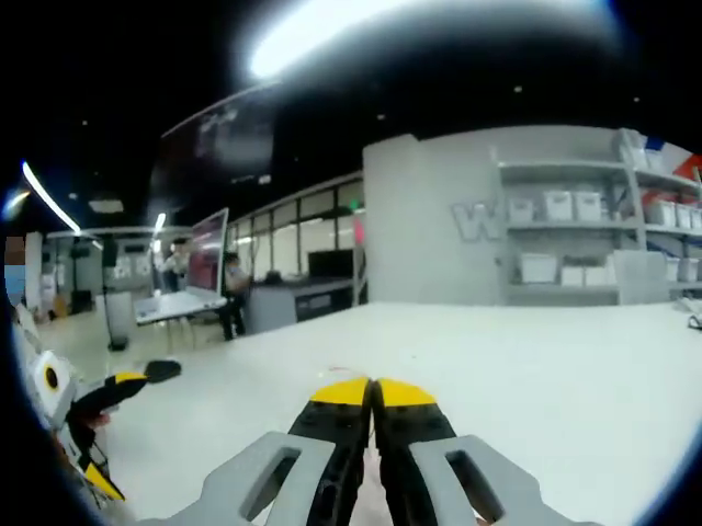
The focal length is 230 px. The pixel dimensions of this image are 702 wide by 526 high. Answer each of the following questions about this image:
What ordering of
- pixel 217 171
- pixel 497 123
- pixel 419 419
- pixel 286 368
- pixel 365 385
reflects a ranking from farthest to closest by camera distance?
pixel 497 123 > pixel 217 171 > pixel 286 368 > pixel 365 385 > pixel 419 419

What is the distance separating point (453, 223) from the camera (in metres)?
2.529

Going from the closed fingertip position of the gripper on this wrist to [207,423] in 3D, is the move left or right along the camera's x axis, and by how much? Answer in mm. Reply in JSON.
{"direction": "left", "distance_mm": 241}

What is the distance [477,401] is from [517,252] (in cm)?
227.6

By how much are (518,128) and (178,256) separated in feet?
18.616

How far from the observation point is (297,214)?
4424 millimetres

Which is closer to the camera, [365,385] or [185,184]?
[365,385]

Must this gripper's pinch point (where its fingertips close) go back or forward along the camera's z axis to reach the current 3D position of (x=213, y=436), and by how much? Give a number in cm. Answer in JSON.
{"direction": "forward", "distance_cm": 7.3}

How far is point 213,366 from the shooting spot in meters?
0.417

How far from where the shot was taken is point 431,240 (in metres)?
2.647

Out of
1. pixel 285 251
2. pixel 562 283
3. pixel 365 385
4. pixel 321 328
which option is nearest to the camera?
pixel 365 385

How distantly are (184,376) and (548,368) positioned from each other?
0.742 m

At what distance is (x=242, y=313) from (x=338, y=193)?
2.546 m

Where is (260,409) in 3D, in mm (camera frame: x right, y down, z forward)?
(-165, 214, 289)

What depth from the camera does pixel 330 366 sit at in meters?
0.470

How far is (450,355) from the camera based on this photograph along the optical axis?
1.600ft

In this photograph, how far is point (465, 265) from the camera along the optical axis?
2.467m

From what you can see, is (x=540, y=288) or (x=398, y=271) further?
(x=398, y=271)

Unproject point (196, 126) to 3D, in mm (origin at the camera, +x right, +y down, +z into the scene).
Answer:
(-570, -491, 507)

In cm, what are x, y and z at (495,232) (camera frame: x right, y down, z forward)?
(144.3, -44.2, 230.0)

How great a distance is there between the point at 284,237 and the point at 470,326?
14.882 ft

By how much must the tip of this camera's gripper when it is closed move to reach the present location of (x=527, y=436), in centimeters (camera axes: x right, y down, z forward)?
(18.7, 14.8, 5.2)

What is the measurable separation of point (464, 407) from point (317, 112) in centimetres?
302.5

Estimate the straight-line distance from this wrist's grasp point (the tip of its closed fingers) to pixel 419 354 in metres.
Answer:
0.426

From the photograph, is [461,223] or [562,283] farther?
[461,223]

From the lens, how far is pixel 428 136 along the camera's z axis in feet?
8.277

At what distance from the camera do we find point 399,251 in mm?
2785
